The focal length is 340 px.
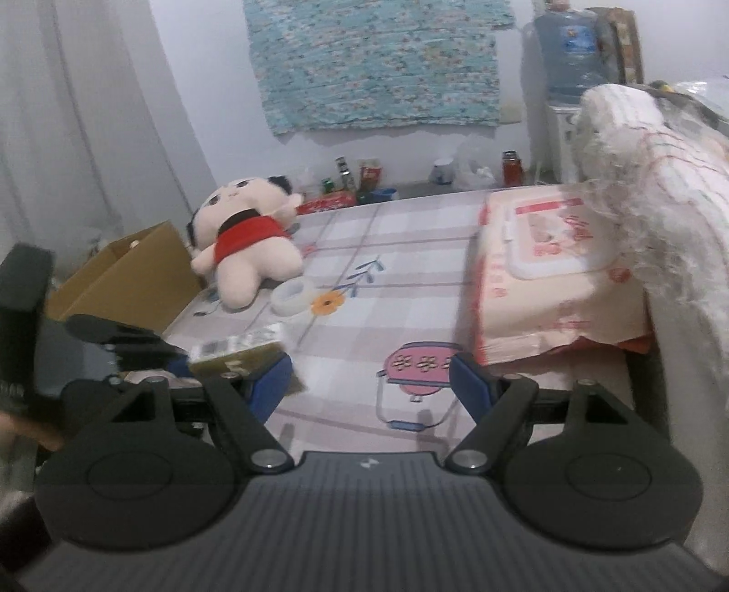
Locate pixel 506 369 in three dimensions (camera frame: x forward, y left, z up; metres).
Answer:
(0.219, -0.096, -0.064)

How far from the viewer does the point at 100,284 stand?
1.031ft

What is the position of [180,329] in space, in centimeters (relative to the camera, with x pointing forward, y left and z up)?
(39.4, 24.9, -6.8)

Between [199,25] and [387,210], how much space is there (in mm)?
1726

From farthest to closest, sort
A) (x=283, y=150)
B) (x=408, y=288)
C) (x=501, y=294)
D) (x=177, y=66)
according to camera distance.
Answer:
1. (x=283, y=150)
2. (x=177, y=66)
3. (x=408, y=288)
4. (x=501, y=294)

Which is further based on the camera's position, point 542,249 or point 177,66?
point 177,66

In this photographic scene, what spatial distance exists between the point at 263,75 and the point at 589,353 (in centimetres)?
202.1

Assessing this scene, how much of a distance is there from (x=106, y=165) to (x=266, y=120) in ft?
3.16

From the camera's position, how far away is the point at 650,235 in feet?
0.46

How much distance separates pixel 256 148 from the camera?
172.5cm

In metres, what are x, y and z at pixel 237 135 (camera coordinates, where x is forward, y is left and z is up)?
(1.591, 0.702, 0.754)

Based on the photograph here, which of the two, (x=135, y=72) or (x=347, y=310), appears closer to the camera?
(x=347, y=310)

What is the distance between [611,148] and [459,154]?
156.8 centimetres

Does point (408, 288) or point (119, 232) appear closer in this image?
point (408, 288)

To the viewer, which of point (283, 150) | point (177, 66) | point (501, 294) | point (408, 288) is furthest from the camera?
point (283, 150)

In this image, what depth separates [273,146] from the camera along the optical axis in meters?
1.85

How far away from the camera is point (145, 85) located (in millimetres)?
1253

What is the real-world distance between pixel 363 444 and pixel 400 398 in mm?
43

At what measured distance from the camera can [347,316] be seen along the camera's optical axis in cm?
31.6

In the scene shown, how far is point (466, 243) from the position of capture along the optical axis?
34.9 centimetres

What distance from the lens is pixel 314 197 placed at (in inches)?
68.07

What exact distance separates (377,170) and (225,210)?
1.50 metres

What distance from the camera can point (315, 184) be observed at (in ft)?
5.96
